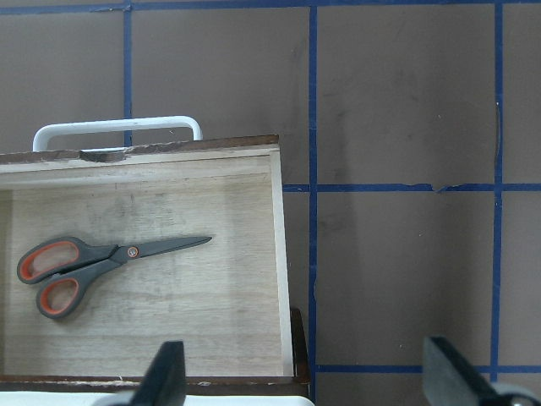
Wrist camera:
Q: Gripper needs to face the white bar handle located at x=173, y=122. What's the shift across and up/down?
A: Just 4.3 inches to the left and 4.5 inches up.
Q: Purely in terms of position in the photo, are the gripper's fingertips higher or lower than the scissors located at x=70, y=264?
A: The gripper's fingertips are lower in the photo.
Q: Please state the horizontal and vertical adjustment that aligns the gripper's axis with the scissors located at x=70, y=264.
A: The in-plane displacement from the gripper axis to the scissors located at x=70, y=264 amounts to 8.5 inches to the left and 1.0 inches down.
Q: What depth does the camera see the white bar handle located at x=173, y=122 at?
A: It's 14.9 inches away.
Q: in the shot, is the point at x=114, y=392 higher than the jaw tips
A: No.
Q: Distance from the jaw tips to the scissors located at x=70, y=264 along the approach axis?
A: The scissors located at x=70, y=264: 8.9 inches.
